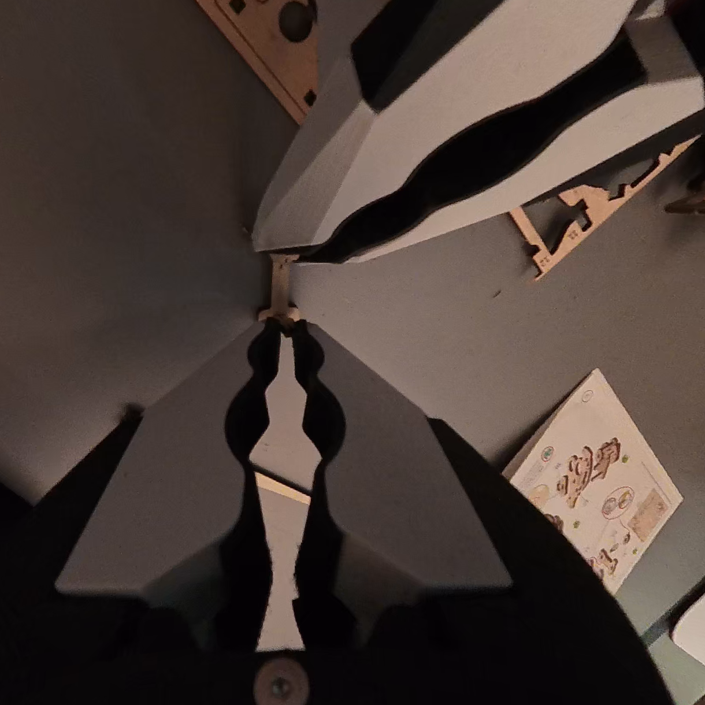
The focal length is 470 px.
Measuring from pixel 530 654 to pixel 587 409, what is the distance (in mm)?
202

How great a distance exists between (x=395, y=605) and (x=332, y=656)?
12 millimetres

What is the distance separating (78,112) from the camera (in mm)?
114

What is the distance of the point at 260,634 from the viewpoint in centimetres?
20.8

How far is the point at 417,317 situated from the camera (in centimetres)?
18.3

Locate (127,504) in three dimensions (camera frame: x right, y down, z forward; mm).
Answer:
(-37, 25, 71)

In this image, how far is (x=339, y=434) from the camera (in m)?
0.092

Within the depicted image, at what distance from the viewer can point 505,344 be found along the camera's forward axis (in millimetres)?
207

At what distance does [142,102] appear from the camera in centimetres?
12.0

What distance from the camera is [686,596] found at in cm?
36.9

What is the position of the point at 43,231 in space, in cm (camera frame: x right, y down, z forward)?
(-8.7, -3.4, 12.0)

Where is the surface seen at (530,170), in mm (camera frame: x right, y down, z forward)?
(39, -41, 115)

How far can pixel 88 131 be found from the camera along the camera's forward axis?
11.7 centimetres

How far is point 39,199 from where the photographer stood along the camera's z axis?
11.7 cm
